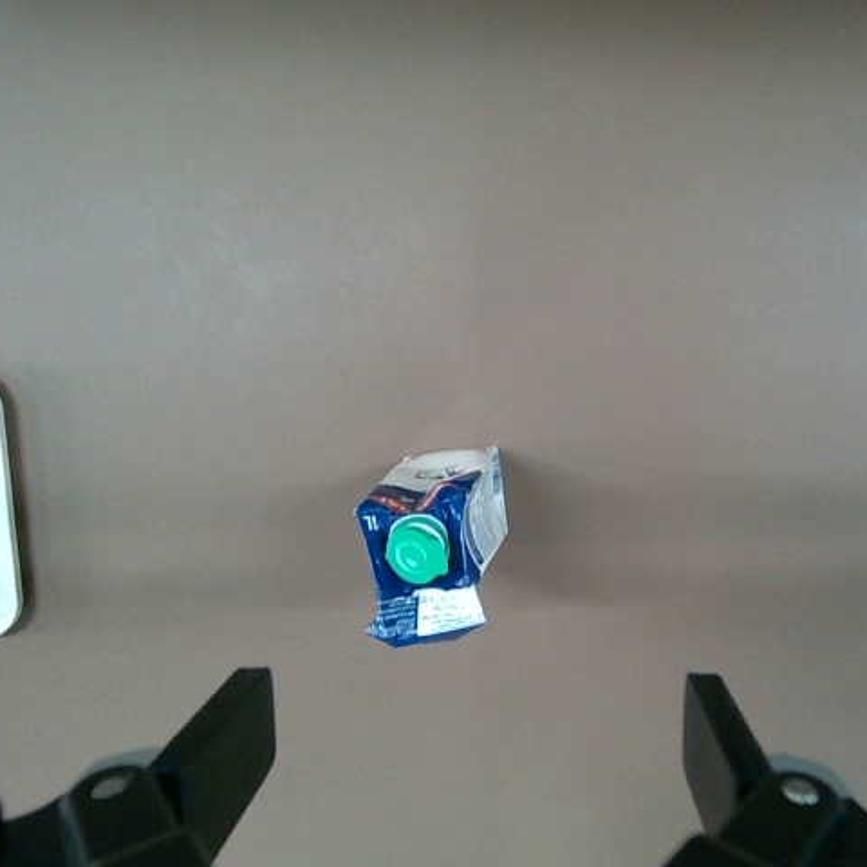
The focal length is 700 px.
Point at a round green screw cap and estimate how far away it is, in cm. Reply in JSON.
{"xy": [416, 542], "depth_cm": 36.6}
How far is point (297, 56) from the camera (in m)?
0.509
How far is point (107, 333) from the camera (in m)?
0.538
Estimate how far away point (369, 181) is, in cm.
52.0
